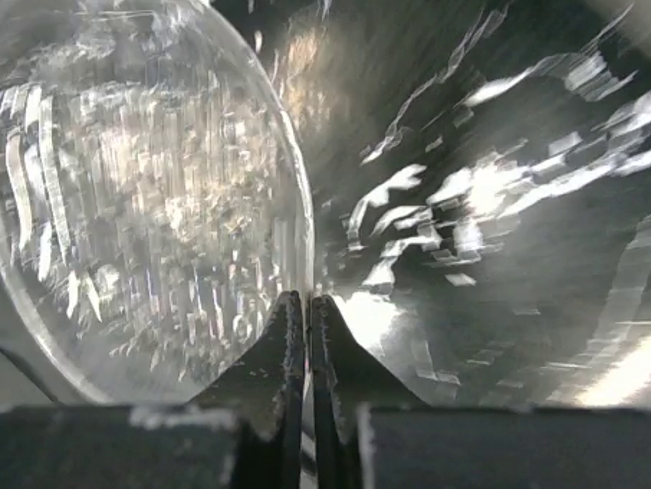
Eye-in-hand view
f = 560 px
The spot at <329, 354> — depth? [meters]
0.100
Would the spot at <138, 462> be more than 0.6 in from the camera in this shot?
yep
